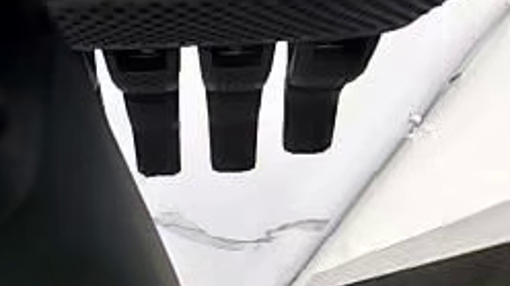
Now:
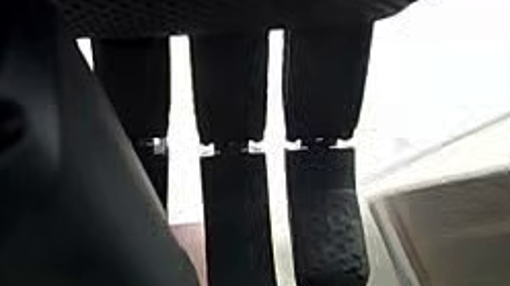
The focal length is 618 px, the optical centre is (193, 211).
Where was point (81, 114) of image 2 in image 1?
on the gripper
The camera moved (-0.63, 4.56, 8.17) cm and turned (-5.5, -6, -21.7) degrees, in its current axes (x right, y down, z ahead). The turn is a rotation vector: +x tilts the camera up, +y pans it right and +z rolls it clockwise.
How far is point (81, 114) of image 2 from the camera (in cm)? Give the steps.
In image 1: it moves with the camera, so can't triangulate
Estimated depth ≈ 5.3 cm
